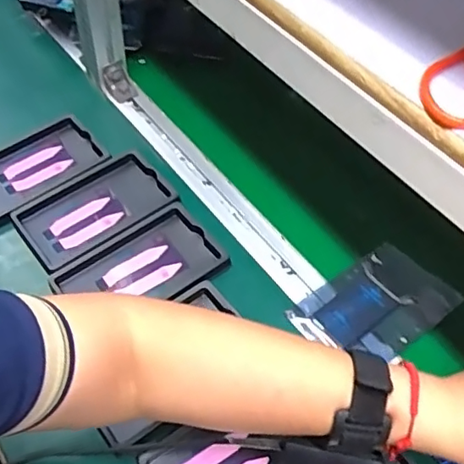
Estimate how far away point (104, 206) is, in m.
0.600
